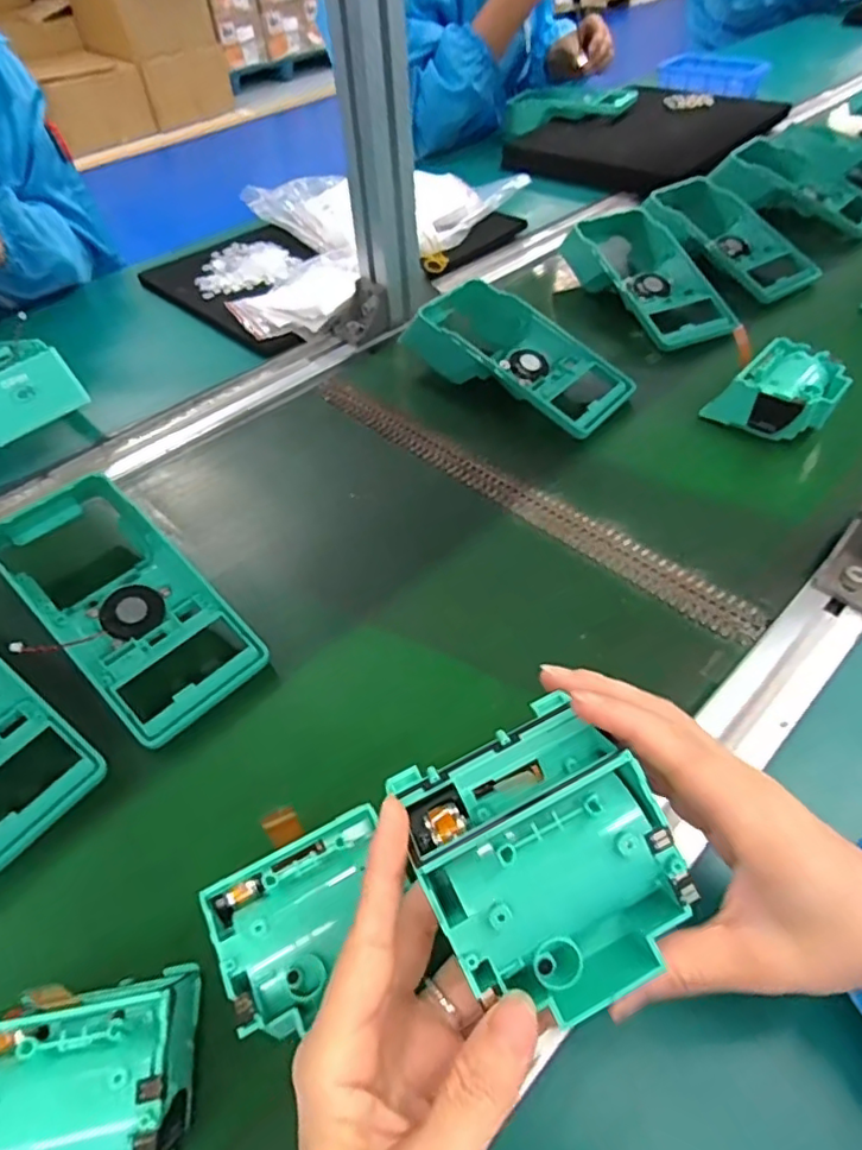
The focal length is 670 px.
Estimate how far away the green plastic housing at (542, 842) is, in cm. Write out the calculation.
Edges: (484, 745), (618, 1001)
Physical span: about 9.2 cm
Span in the image = sqrt((618 - 484)^2 + (1001 - 745)^2) = 289 px
Distance = focal length * physical span / span in the image = 670 * 9.2 / 289 = 21.3 cm
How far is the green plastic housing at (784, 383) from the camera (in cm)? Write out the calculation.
Edges: (699, 416), (851, 379)
Physical span: about 11.5 cm
Span in the image = sqrt((851 - 699)^2 + (416 - 379)^2) = 156 px
Distance = focal length * physical span / span in the image = 670 * 11.5 / 156 = 49.4 cm
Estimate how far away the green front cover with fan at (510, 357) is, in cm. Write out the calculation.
Edges: (429, 302), (607, 420)
Physical span: about 17.2 cm
Span in the image = sqrt((607 - 429)^2 + (420 - 302)^2) = 214 px
Distance = focal length * physical span / span in the image = 670 * 17.2 / 214 = 53.9 cm
